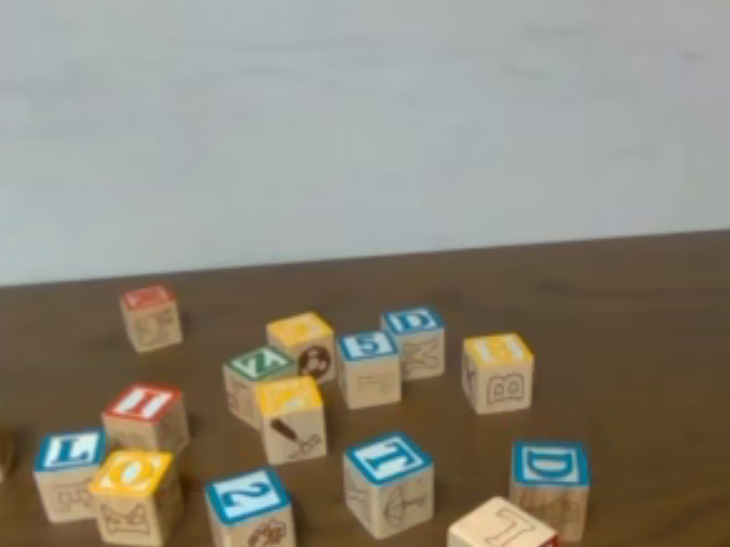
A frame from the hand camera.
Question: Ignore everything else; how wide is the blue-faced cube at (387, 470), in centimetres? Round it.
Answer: About 4 centimetres

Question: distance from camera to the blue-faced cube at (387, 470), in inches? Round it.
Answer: About 14 inches

